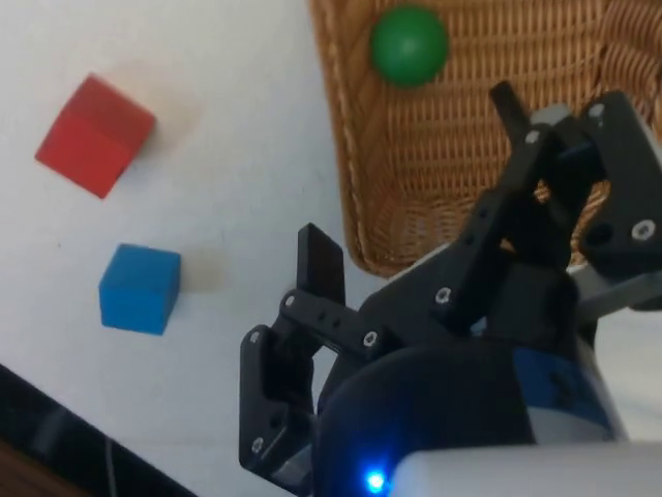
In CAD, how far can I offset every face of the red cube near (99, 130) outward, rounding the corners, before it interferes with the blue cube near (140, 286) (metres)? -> 0.08 m
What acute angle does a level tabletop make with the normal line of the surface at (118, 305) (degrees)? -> 90 degrees
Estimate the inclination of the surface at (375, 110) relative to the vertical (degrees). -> 21 degrees
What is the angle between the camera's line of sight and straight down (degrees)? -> 41 degrees
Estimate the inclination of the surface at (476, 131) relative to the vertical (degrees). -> 87 degrees
